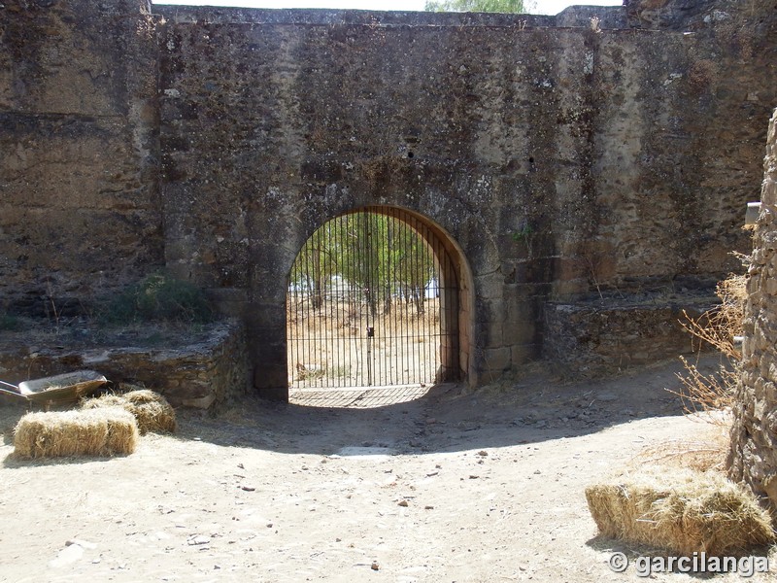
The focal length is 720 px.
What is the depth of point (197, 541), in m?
3.892
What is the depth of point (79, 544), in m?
3.758
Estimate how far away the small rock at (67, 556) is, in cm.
361.7
